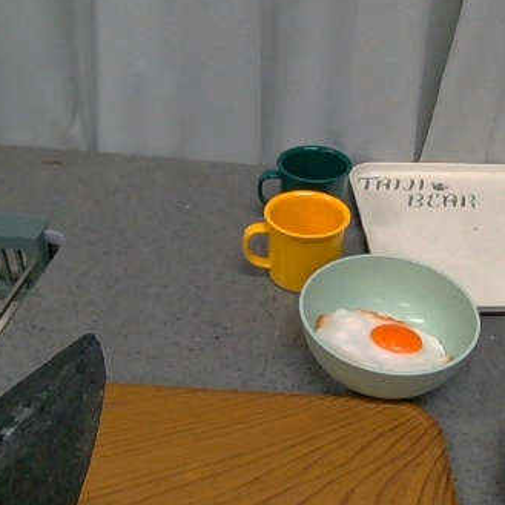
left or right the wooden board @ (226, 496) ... left
